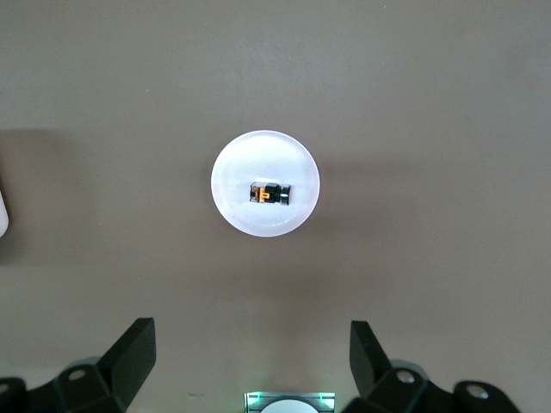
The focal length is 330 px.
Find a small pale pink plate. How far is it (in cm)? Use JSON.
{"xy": [233, 216], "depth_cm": 59.3}
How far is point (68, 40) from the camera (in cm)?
53.0
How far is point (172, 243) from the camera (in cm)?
62.2
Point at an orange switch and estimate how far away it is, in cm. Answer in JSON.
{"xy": [269, 194], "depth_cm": 54.8}
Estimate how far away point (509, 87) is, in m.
0.523
